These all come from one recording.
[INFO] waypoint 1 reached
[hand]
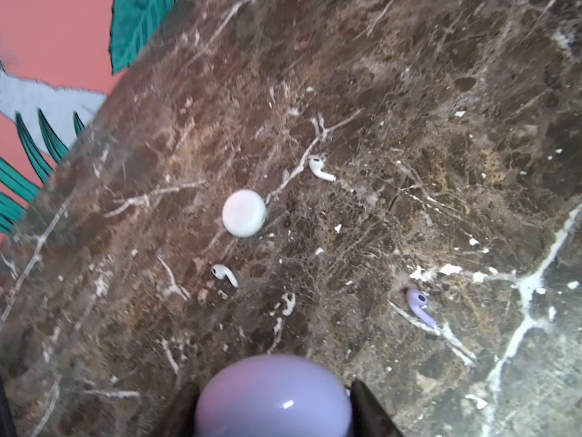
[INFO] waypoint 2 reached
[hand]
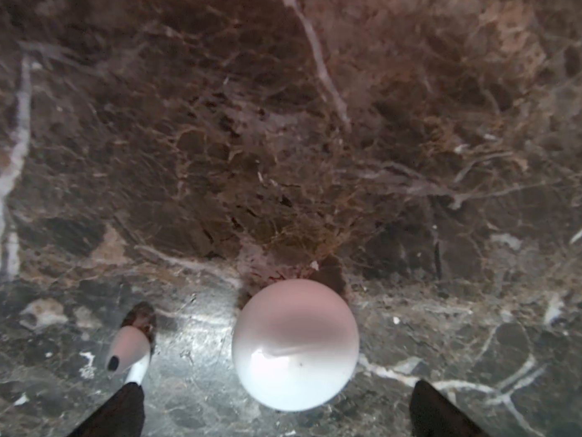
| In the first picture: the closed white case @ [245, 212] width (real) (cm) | 4.9 |
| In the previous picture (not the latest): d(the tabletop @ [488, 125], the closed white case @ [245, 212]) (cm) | 23.9 |
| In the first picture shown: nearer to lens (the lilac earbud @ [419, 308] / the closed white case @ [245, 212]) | lilac earbud |
